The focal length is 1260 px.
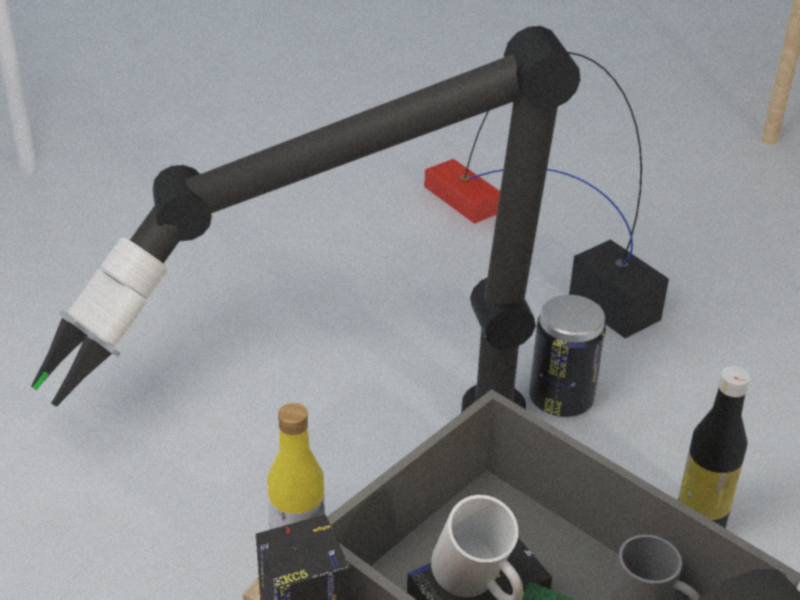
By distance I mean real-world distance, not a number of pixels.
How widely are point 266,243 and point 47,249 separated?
1.062ft

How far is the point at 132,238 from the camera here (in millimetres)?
1428

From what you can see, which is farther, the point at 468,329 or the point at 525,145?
the point at 468,329

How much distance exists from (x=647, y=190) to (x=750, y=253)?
0.213m

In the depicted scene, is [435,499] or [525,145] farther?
[435,499]

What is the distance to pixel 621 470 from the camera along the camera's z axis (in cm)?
137.5

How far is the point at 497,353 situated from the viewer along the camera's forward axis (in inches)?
59.31

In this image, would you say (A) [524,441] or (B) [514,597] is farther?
(A) [524,441]

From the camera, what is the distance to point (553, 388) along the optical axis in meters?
1.583

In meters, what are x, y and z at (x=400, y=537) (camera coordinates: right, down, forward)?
(0.001, 0.270, 1.438)

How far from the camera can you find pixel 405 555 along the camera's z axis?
1426mm

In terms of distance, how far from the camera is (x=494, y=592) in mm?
1283

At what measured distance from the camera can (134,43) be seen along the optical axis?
2.406m

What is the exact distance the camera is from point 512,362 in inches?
59.95

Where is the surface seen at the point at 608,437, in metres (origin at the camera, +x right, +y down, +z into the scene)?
(0.262, 0.173, 1.587)

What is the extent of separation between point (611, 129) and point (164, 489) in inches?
42.46

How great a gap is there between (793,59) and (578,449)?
3.189ft
